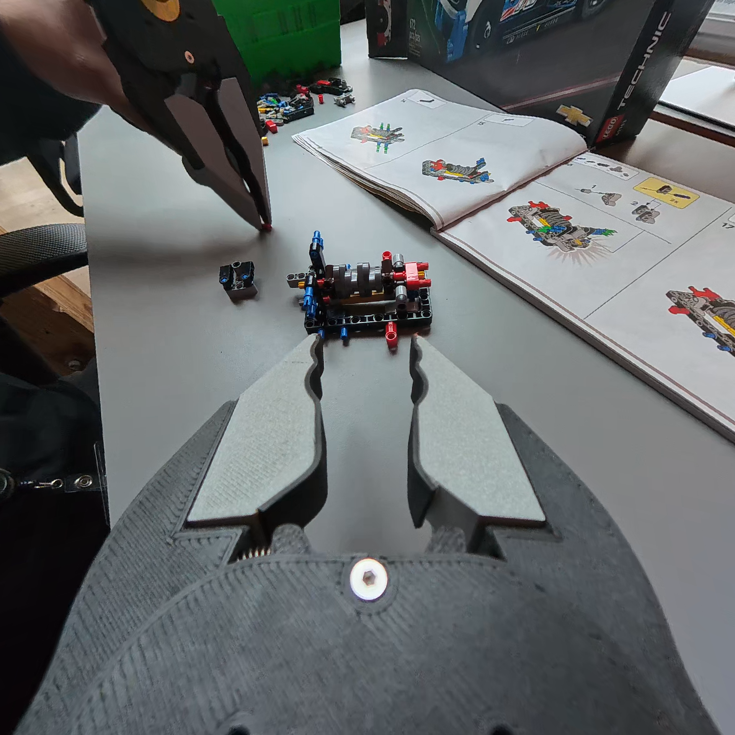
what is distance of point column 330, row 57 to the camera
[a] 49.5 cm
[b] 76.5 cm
a
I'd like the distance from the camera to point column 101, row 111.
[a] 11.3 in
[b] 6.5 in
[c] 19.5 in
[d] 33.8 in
c
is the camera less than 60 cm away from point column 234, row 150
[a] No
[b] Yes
b
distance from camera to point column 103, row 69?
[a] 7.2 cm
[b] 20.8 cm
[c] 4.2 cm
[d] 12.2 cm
b
